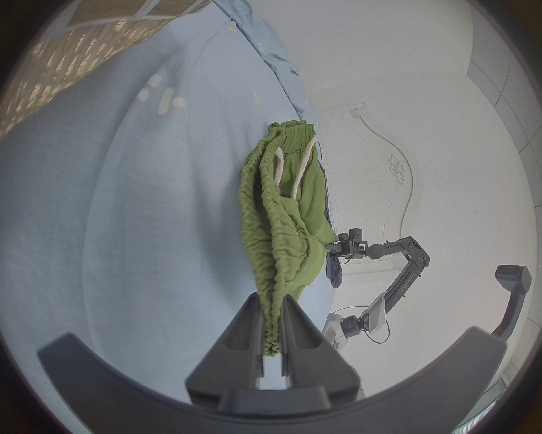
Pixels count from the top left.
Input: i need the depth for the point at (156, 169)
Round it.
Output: Roughly 8 cm.
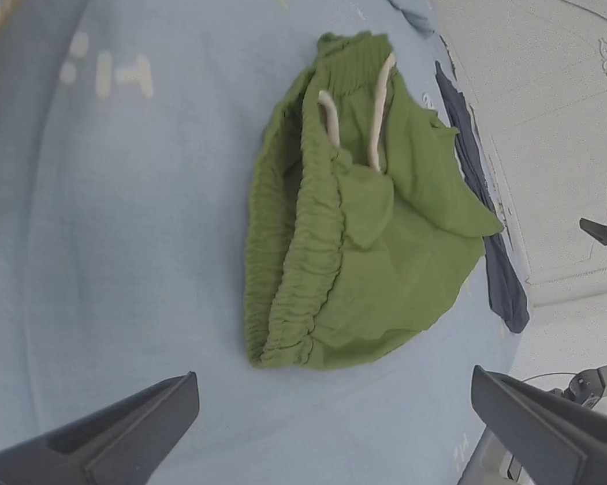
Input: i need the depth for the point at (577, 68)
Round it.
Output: Roughly 64 cm.
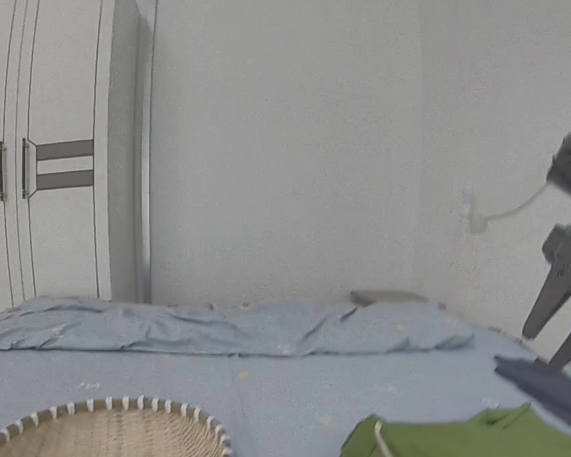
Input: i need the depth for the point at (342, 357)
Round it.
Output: Roughly 85 cm.
